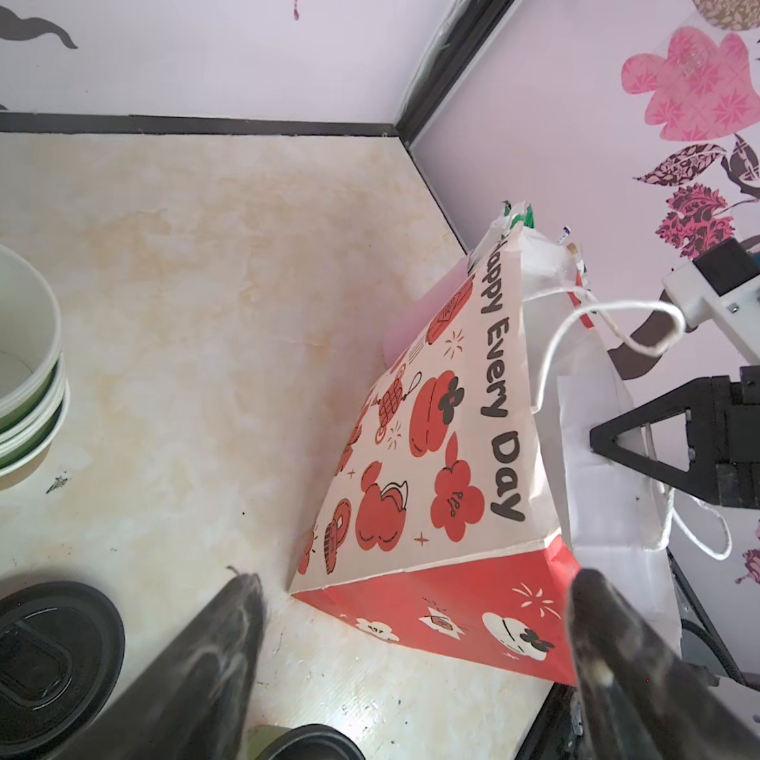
Q1. How far forward until the jaws are level with the black lid at <25, 676>?
A1. 3.4 inches.

Q2. For the fingers to point straight at the black lid at <25, 676>, how much horizontal and vertical travel is needed?
A2. Left by 8.7 inches; down by 7.1 inches.

